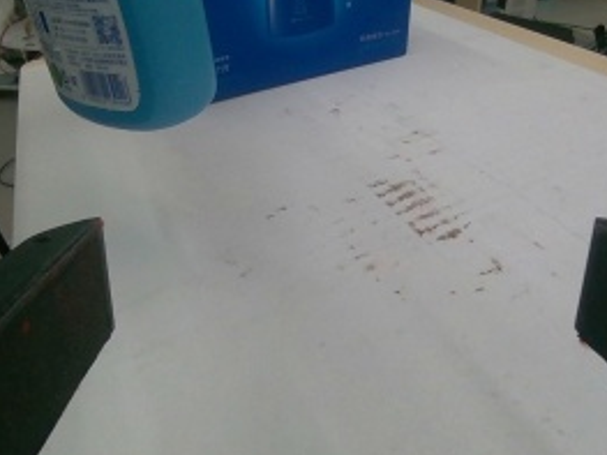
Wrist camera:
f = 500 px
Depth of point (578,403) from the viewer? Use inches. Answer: Approximately 6.1 in.
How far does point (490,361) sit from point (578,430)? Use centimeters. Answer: Approximately 3.1 cm.
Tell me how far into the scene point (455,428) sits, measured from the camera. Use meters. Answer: Approximately 0.154 m.
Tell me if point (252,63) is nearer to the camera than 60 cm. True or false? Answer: True.
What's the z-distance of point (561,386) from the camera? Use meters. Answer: Approximately 0.160 m.
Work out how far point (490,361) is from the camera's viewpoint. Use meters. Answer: Approximately 0.170 m.
